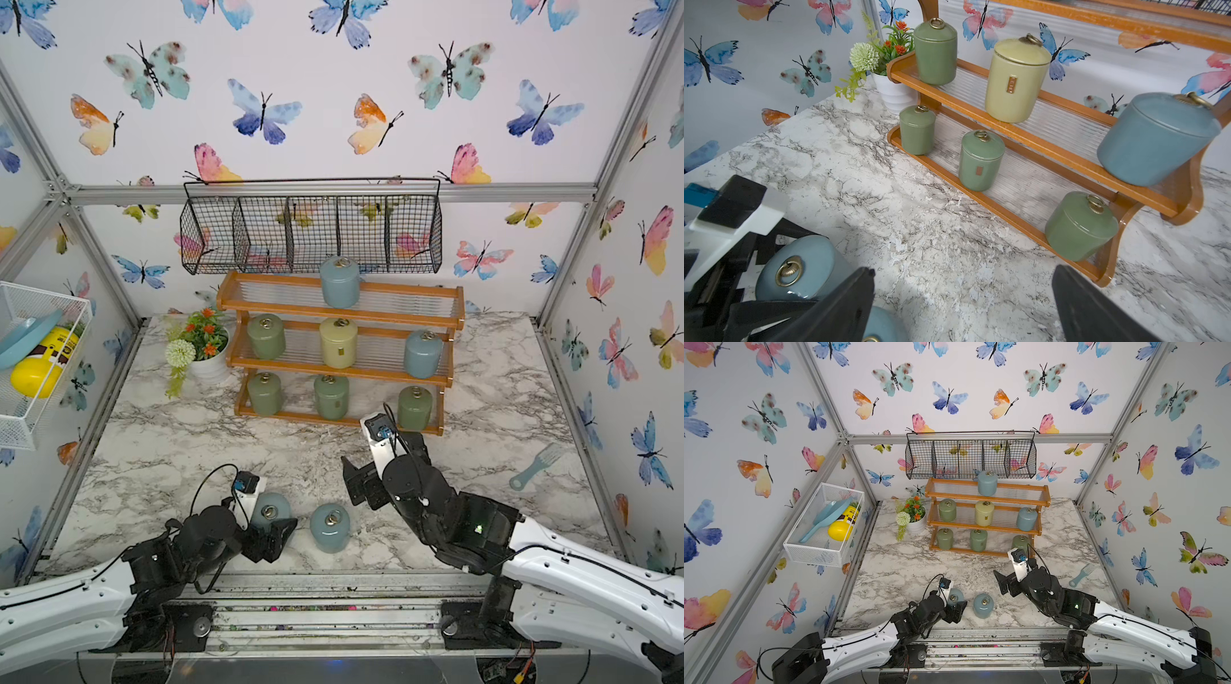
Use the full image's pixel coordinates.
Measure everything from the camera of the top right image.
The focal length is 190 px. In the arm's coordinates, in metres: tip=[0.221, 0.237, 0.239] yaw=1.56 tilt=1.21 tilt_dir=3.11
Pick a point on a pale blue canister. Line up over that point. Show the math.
Pale blue canister: at (1155, 139)
Going straight down, the gripper lands at: (955, 331)
Offset right in the picture ≈ 0.192 m
Offset up in the picture ≈ 0.127 m
Picture right, in the arm's axes = (cos(yaw), sin(yaw)) = (cos(1.56), sin(1.56)) = (0.011, 1.000)
Picture up, in the arm's axes = (-sin(yaw), cos(yaw)) = (-1.000, 0.011)
Move = offset right · picture right + offset up · picture up = 0.192 · (0.011, 1.000) + 0.127 · (-1.000, 0.011) = (-0.125, 0.193) m
Goal = tip + move = (0.221, 0.237) + (-0.125, 0.193) = (0.096, 0.430) m
Distance to move = √((-0.125)² + 0.193²) = 0.230 m
Lined up before the move (within 0.02 m)? 0.230 ≥ 0.02, so no
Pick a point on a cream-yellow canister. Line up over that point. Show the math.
Cream-yellow canister: at (1016, 82)
Going straight down, the gripper lands at: (955, 331)
Offset right in the picture ≈ 0.069 m
Offset up in the picture ≈ 0.225 m
Picture right, in the arm's axes = (cos(yaw), sin(yaw)) = (cos(1.56), sin(1.56)) = (0.011, 1.000)
Picture up, in the arm's axes = (-sin(yaw), cos(yaw)) = (-1.000, 0.011)
Move = offset right · picture right + offset up · picture up = 0.069 · (0.011, 1.000) + 0.225 · (-1.000, 0.011) = (-0.224, 0.071) m
Goal = tip + move = (0.221, 0.237) + (-0.224, 0.071) = (-0.003, 0.308) m
Distance to move = √((-0.224)² + 0.071²) = 0.235 m
Lined up before the move (within 0.02 m)? 0.235 ≥ 0.02, so no
